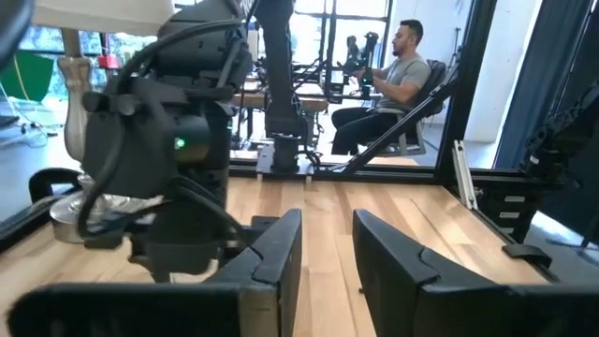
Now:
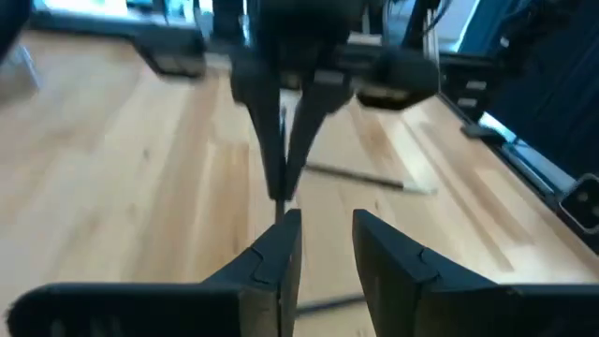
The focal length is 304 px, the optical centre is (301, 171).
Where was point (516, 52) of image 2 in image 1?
[548, 169]
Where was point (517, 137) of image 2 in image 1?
[584, 239]
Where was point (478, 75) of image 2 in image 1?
[514, 190]
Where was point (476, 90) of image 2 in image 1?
[516, 203]
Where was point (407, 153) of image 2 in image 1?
hidden
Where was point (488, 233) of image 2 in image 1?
out of view
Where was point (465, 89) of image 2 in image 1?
[504, 202]
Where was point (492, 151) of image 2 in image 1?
[536, 270]
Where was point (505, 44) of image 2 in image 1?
[535, 161]
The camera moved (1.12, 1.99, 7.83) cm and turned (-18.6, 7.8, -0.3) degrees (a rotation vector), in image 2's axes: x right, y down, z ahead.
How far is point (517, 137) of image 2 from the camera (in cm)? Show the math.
In image 1: (584, 239)
Lens distortion: small
Without the rotation = (584, 239) rotated by (18.6, -7.8, 0.3) degrees = (511, 138)
Disparity in x = 511 - 517 = -6 px, too small to triangulate
Depth ≈ 219.3 cm
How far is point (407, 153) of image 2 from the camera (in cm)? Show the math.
In image 1: hidden, so can't triangulate
Depth ≈ 36.7 cm
